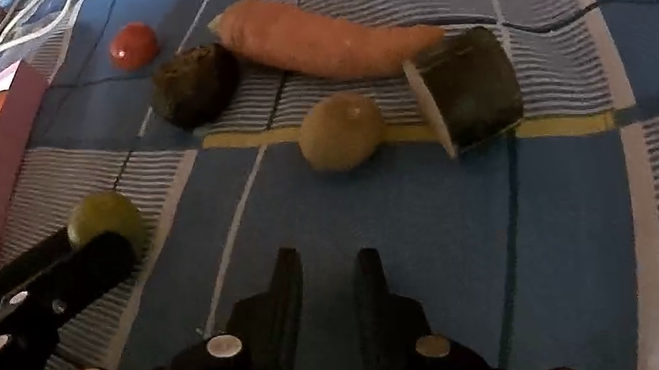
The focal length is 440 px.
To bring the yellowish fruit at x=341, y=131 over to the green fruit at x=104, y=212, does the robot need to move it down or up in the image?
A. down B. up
A

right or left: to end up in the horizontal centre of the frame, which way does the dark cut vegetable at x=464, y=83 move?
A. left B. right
A

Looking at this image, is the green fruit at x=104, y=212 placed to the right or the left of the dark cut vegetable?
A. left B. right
A

